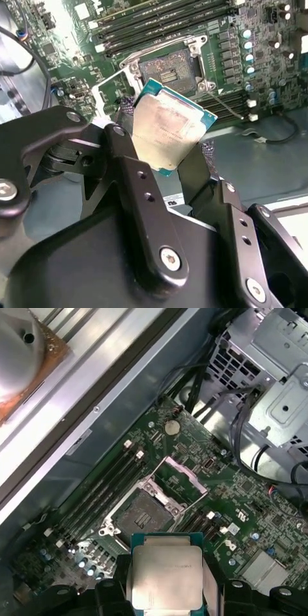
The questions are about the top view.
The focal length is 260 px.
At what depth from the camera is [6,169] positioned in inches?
2.55

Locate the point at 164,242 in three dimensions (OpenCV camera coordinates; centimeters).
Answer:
(0.3, 2.3, 6.5)

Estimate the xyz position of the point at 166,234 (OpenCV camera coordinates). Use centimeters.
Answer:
(0.3, 2.1, 6.9)

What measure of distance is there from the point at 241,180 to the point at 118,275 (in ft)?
0.752

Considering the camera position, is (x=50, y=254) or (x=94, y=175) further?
(x=94, y=175)

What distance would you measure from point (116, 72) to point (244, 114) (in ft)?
0.553

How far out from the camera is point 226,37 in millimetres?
275

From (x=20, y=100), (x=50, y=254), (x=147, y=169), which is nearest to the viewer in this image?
(x=50, y=254)

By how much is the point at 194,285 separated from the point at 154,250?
1.6 centimetres

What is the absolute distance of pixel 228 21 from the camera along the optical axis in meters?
0.271

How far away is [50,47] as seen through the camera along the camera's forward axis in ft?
0.928

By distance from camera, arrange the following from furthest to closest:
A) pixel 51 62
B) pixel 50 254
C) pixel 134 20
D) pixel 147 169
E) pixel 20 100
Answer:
pixel 20 100 > pixel 51 62 > pixel 134 20 > pixel 147 169 > pixel 50 254

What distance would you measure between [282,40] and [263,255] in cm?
26.2

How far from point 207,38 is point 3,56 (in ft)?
0.800

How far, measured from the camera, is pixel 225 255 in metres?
0.080

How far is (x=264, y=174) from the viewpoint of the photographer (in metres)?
0.264

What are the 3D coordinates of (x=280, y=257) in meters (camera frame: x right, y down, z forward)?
(0.047, 0.039, 0.096)

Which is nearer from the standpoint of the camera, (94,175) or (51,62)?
(94,175)

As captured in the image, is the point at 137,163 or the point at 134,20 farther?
the point at 134,20

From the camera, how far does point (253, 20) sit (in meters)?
0.270

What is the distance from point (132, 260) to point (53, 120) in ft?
0.190

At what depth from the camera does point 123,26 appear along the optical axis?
10.52 inches

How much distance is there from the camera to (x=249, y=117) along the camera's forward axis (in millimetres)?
322
